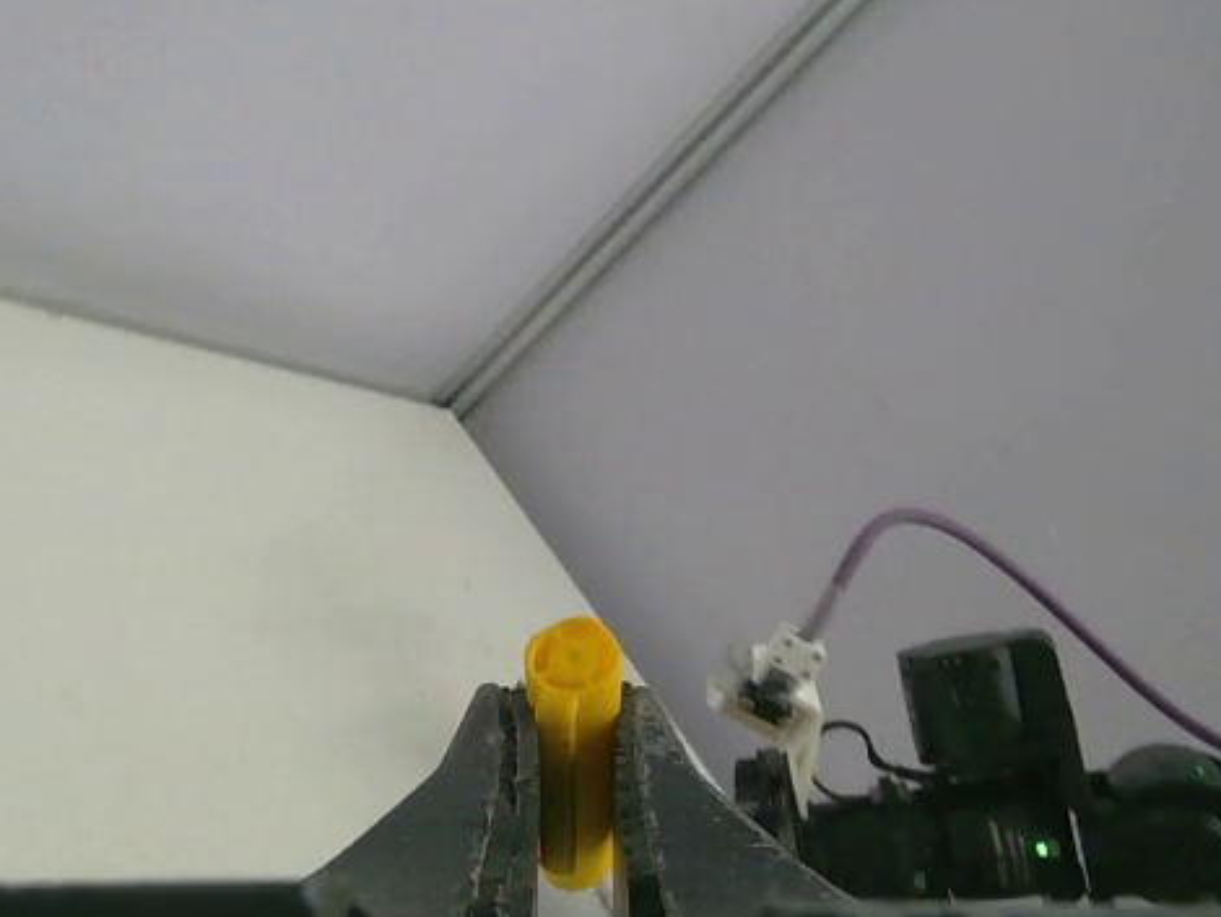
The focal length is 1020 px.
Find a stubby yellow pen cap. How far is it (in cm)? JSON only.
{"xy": [575, 668], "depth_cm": 12.6}
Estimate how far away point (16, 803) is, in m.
0.37
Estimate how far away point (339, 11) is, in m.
0.57
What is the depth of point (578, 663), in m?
0.13
